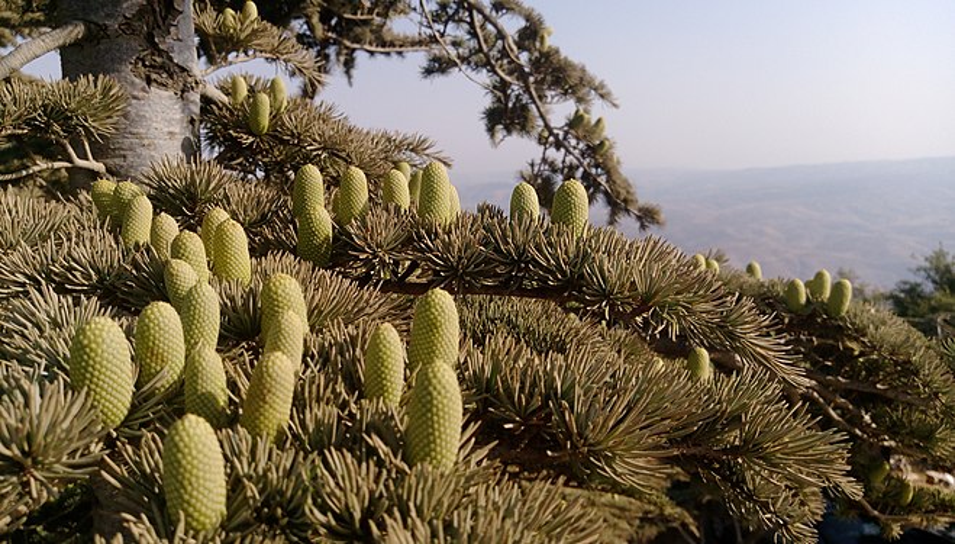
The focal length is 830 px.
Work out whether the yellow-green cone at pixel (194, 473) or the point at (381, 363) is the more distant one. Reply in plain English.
The point at (381, 363) is further.

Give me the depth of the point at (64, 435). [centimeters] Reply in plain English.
I'd say 35.8 centimetres.

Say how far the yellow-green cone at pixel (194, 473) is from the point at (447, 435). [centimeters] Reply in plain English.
About 11.0 centimetres, straight-line.

